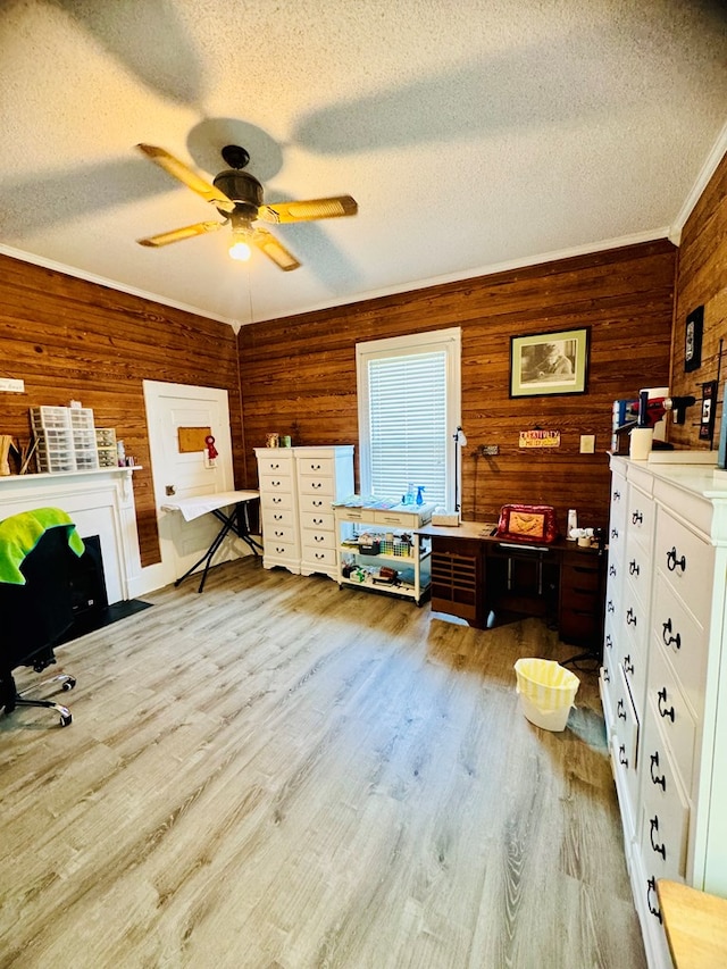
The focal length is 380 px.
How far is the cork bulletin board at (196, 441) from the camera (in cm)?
411.3
